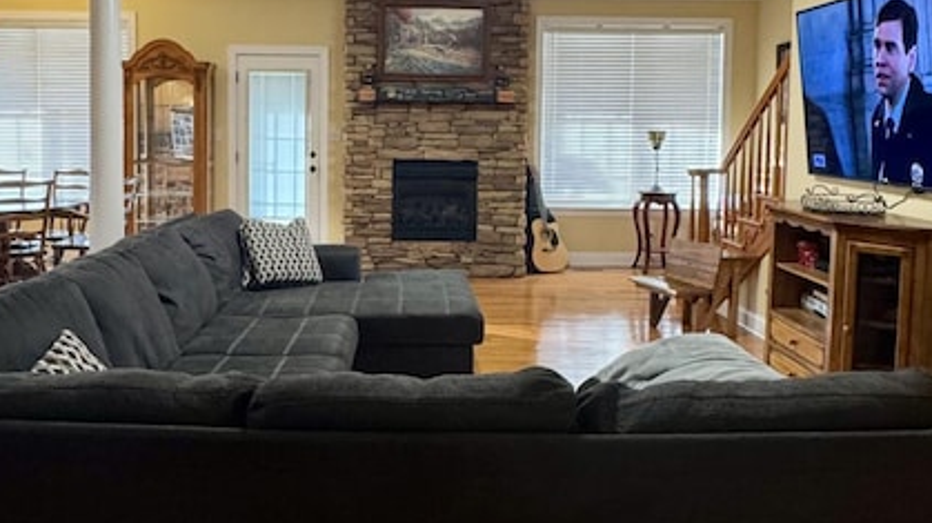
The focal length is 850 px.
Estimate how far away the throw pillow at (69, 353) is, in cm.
231.2
